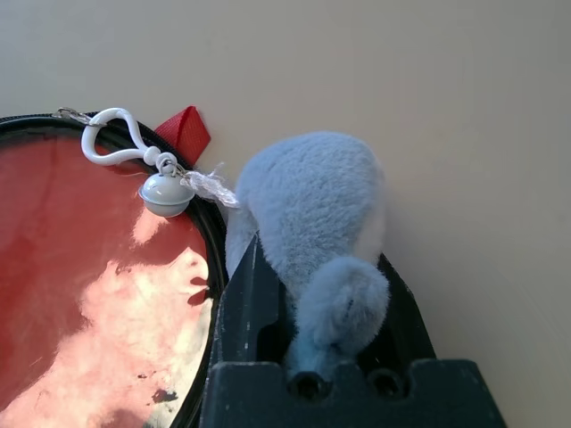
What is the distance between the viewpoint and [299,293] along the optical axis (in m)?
0.093

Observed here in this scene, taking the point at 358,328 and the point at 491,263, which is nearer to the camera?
the point at 358,328

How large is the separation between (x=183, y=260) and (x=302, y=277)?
89 mm

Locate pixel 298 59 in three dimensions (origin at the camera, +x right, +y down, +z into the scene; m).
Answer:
(0.011, -0.096, 0.218)

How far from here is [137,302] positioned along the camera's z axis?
16.1 cm

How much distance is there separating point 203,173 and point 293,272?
11.1 centimetres

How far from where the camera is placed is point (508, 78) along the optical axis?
0.725 ft

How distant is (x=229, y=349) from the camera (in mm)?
82

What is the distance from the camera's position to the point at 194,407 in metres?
0.146

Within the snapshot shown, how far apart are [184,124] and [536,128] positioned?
208mm

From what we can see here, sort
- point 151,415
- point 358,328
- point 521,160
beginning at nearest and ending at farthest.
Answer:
point 358,328 → point 151,415 → point 521,160

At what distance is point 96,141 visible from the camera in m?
0.175

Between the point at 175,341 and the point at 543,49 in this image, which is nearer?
the point at 175,341

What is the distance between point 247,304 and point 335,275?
0.93 inches

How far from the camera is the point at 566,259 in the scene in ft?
0.608

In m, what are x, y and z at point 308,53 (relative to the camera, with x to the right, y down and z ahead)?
(0.017, -0.100, 0.220)

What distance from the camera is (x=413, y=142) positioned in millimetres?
204

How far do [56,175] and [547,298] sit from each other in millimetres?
260

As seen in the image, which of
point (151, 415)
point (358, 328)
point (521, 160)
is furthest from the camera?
point (521, 160)

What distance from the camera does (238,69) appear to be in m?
0.214

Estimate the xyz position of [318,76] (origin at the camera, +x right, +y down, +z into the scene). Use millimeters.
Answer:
(23, -84, 215)

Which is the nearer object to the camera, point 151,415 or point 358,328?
point 358,328

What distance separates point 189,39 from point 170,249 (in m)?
0.137
